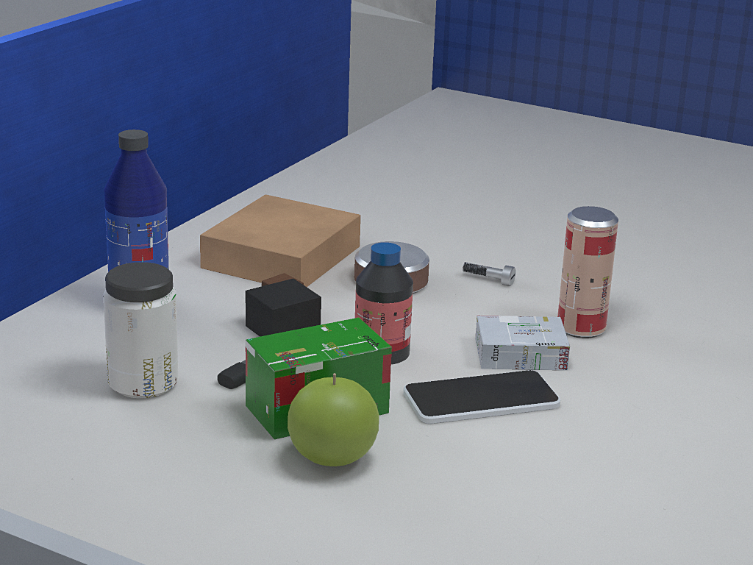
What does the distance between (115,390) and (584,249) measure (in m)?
0.499

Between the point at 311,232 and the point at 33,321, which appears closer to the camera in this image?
the point at 33,321

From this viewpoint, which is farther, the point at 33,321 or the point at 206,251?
the point at 206,251

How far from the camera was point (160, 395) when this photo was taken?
4.459ft

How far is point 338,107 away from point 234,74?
344mm

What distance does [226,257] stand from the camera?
161.0cm

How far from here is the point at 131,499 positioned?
119.5 centimetres

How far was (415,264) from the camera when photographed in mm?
1578

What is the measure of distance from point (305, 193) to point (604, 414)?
2.126 ft

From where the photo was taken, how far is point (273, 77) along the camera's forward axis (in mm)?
2212

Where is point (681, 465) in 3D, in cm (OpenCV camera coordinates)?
(27.7, 16.6, 127.6)

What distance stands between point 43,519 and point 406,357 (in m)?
0.432

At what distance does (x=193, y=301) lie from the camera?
1553 mm

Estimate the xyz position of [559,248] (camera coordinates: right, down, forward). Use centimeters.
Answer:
(22.4, -4.2, 172.5)

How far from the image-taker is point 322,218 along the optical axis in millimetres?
1674

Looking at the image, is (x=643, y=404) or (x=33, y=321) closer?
(x=643, y=404)

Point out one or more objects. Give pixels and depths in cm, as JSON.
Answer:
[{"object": "box", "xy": [282, 307], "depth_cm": 144.9}, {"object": "bottle", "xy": [386, 299], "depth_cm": 140.1}]

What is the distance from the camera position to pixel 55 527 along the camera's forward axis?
1154 mm
